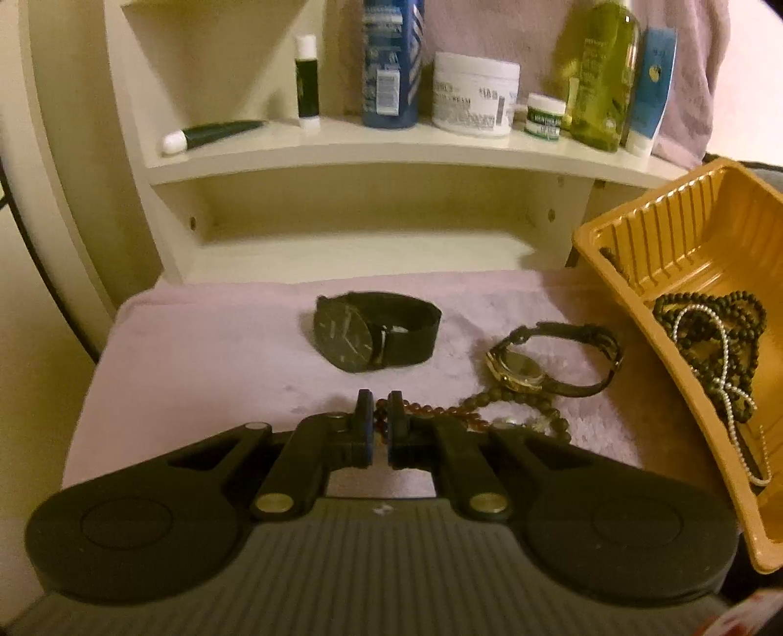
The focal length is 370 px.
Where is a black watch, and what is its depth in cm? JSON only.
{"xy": [372, 333], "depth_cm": 18.3}
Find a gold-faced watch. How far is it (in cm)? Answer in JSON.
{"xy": [543, 362], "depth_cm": 20.3}
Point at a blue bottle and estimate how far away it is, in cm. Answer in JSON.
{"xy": [392, 64], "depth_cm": 19.6}
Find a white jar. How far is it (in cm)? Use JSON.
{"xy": [475, 93], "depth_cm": 20.5}
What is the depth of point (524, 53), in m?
0.227
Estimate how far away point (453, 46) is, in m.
0.223
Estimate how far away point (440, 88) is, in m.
0.216
